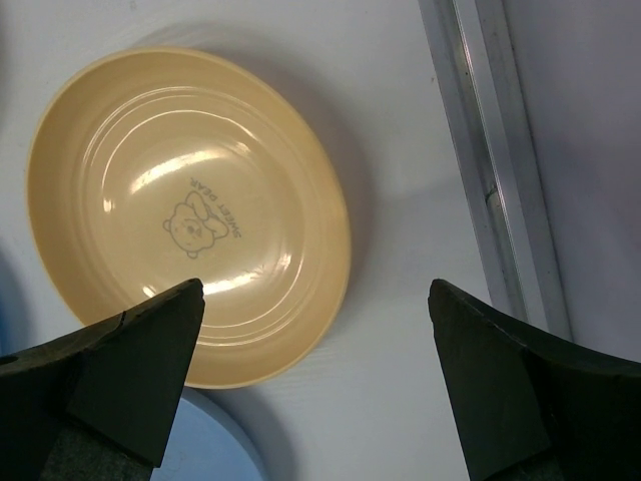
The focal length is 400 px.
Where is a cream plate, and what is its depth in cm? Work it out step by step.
Pixel: (174, 170)
Endpoints: (40, 124), (340, 300)
Span in pixels = √((340 - 40)² + (300 - 124)²) = 348 px
Physical span ≈ 19.2 cm
Depth = focal length · physical span / span in pixels = 400 · 19.2 / 348 = 22.1 cm
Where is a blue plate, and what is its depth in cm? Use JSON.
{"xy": [207, 446], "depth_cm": 29.5}
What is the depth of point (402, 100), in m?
0.199
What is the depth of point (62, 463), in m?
0.074
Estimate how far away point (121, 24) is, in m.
0.214
